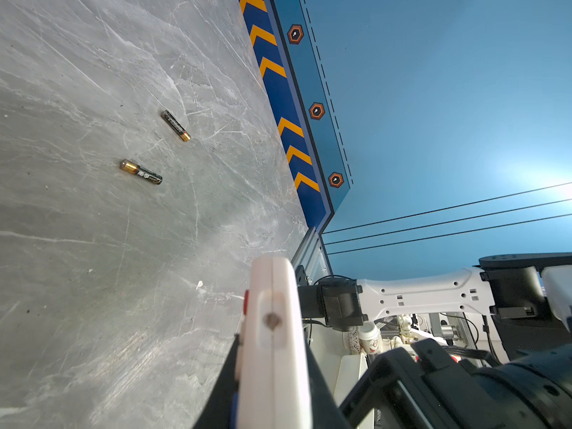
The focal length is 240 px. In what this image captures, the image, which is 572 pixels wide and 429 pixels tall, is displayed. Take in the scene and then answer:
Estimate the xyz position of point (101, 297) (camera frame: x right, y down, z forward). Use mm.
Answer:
(-159, 67, 197)

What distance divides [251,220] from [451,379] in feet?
1.180

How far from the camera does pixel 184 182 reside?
1.019 ft

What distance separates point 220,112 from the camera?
0.423m

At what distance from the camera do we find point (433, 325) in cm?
94.0

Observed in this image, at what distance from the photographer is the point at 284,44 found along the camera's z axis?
0.670m

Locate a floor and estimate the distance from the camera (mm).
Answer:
[129, 207], 234 mm

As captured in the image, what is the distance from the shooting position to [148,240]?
24.7cm

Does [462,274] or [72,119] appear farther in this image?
[462,274]

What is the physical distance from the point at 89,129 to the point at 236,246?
24.0 cm

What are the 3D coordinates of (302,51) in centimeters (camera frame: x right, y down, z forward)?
(4.5, -42.2, 66.3)

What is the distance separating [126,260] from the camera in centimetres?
22.2

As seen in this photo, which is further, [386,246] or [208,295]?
[386,246]

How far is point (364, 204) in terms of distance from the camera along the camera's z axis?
74.4 centimetres

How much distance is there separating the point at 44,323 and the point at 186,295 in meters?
0.131

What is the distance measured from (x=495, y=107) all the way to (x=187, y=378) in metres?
0.775

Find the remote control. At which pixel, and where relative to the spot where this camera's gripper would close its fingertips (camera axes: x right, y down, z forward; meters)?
[272, 297], offset (0.003, -0.026, -0.021)

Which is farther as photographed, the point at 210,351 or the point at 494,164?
the point at 494,164

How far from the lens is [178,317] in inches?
10.38
